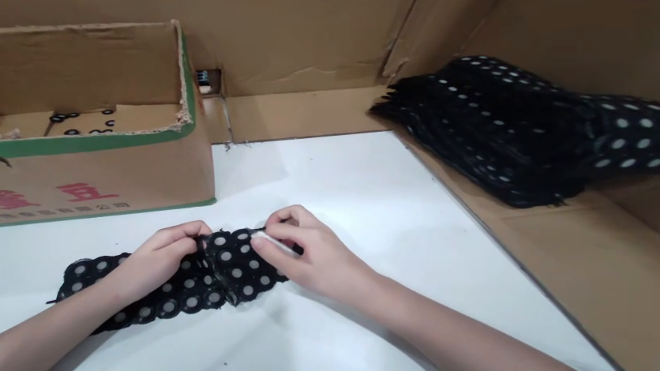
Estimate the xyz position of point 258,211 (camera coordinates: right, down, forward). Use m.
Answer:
(-0.087, 0.043, 0.303)

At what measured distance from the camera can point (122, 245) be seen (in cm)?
23.0

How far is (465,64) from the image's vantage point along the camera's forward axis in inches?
16.63

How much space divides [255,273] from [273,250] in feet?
0.187

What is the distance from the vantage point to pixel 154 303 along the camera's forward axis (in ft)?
0.655

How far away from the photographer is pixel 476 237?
345 millimetres

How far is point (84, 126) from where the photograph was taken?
12.76 inches

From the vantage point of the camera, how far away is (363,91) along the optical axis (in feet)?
1.817

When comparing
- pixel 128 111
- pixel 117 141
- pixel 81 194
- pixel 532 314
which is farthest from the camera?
pixel 128 111

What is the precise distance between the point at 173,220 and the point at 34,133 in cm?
34.4

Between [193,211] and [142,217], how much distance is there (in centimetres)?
6.6

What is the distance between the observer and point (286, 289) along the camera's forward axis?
0.808 ft

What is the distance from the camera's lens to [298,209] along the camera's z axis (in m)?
0.242

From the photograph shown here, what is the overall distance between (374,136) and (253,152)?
0.207 meters

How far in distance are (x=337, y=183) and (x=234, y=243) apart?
0.186m

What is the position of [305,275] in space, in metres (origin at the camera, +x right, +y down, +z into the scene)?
(-0.019, 0.094, 0.197)

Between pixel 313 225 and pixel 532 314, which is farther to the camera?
pixel 532 314

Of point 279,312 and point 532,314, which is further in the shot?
point 532,314

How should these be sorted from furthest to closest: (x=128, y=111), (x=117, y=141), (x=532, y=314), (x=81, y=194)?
1. (x=128, y=111)
2. (x=532, y=314)
3. (x=81, y=194)
4. (x=117, y=141)

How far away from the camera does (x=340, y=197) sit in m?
0.351

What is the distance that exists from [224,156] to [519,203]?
0.386 metres

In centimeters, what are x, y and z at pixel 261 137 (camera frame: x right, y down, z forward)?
(-11.2, -10.7, 40.4)

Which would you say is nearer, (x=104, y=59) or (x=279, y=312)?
(x=279, y=312)
